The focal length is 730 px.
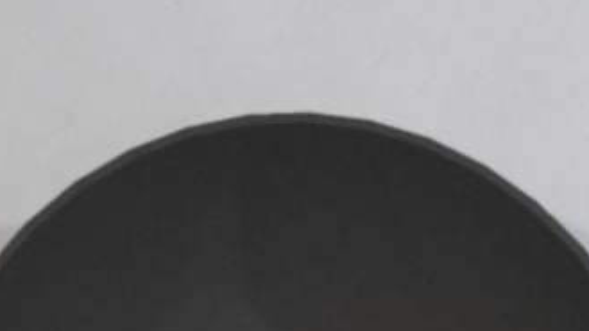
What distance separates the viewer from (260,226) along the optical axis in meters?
0.232

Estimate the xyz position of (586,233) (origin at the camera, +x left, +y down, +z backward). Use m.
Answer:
(-0.102, 0.024, -0.259)

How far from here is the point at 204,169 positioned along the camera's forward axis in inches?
8.36

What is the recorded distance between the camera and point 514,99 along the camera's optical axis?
27.1cm

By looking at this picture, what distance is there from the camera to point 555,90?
273mm

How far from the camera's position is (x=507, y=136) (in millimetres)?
267

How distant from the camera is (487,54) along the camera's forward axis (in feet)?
0.905

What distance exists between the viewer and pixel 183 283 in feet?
0.763

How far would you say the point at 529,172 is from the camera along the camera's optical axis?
26.4 cm

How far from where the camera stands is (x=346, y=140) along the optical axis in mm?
206

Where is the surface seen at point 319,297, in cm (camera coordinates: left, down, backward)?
(-0.8, 4.4, -24.1)
